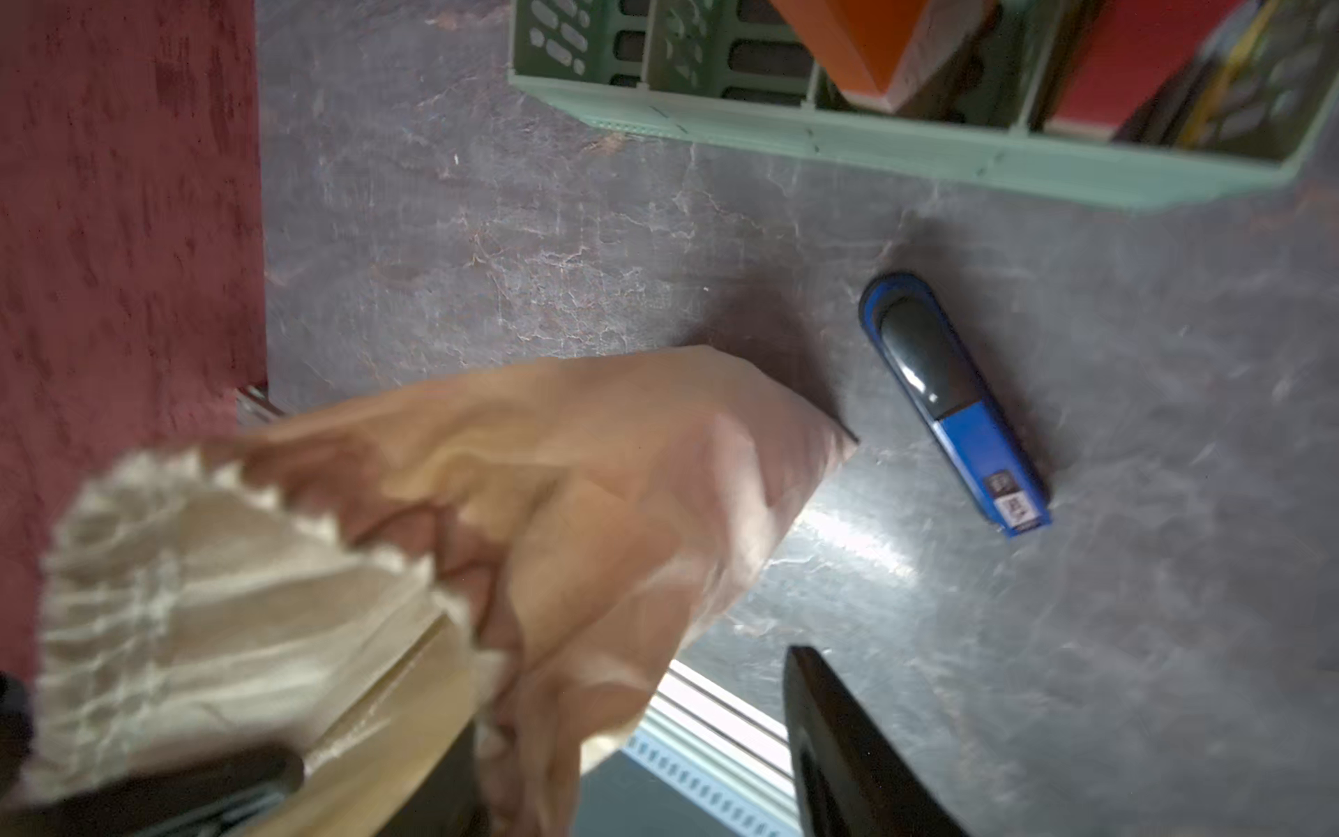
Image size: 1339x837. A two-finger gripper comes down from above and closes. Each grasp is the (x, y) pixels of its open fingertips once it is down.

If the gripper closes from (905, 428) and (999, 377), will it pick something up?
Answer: Yes

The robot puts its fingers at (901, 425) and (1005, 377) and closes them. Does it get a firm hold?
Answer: Yes

